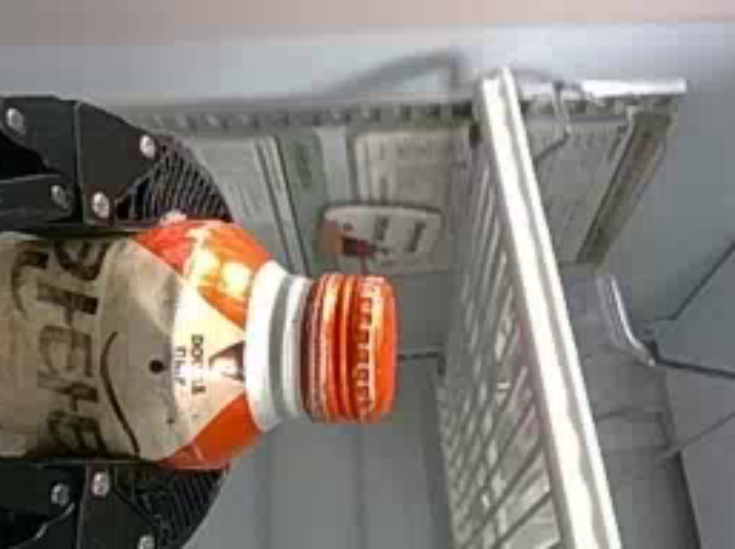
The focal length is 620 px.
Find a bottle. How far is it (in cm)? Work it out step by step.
Position in the image: (144, 344)
Edge pixels: (151, 230), (151, 458)
Span in pixels = 458 - 230 = 228 px
True span ≈ 5.1 cm
Distance from the camera = focal length * true span / span in pixels = 620 * 5.1 / 228 = 13.9 cm
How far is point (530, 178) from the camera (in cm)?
22.8
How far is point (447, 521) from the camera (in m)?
0.520
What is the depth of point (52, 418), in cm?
13.8
